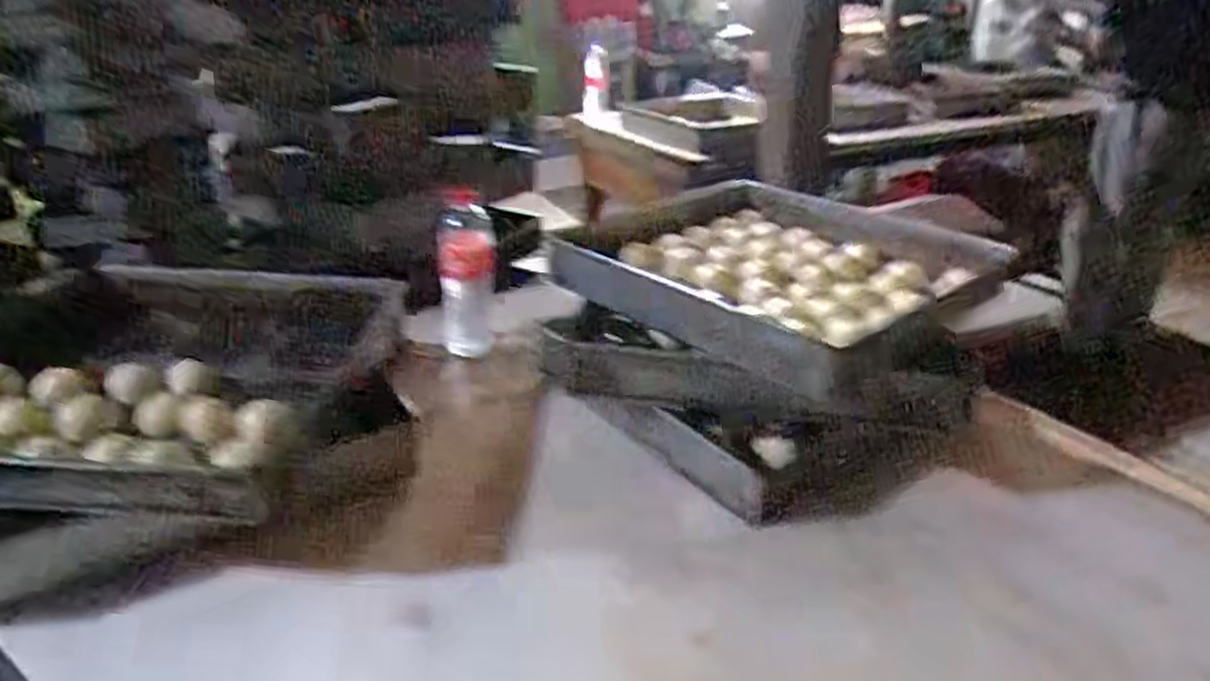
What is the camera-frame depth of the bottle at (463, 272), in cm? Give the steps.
Opposite edges: (466, 186), (466, 358)
Real size across the view ~ 23.8 cm
Apparent size = 358 - 186 = 172 px
Focal length ~ 780 px
Distance from the camera = focal length * real size / apparent size = 780 * 23.8 / 172 = 107.9 cm
